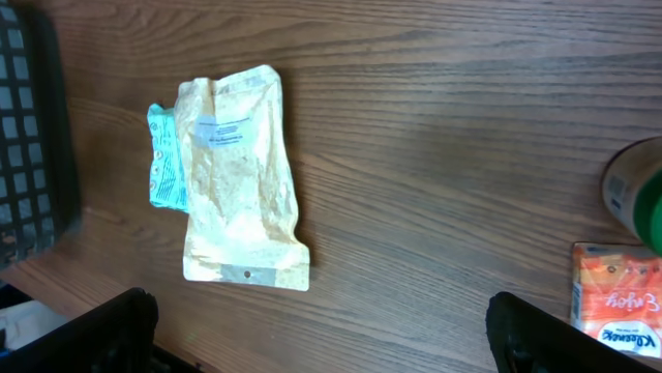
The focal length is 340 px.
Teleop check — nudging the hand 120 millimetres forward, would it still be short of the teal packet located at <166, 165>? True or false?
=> True
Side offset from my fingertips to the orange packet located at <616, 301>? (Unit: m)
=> Just about 0.201 metres right.
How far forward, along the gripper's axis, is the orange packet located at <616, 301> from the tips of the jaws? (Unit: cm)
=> 10.8 centimetres ahead.
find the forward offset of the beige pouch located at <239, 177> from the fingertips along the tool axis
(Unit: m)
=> Looks like 0.236 metres.
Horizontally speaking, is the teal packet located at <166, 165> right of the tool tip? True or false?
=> False
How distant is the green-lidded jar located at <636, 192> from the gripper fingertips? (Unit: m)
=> About 0.204 metres.
